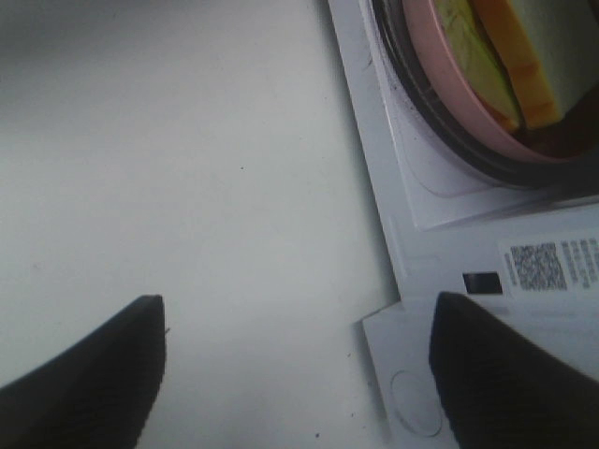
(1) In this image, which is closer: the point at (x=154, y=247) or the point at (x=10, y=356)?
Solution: the point at (x=10, y=356)
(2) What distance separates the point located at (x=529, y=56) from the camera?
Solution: 27.6 centimetres
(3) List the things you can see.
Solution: Pale surface, pink-rimmed container, yellow and orange items, grey panels, printed code, gripper fingers
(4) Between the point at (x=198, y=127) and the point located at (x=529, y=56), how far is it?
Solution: 19.7 centimetres
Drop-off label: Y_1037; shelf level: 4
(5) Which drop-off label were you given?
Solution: The drop-off label I was given is Y_1037.
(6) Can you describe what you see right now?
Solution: My two dark gripper fingers are above a pale surface, with a pink-rimmed round container holding yellow and orange items at the upper right and grey panels with a printed code below it.
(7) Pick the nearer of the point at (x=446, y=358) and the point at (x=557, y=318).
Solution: the point at (x=446, y=358)
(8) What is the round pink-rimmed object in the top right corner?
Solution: A bowl-like container
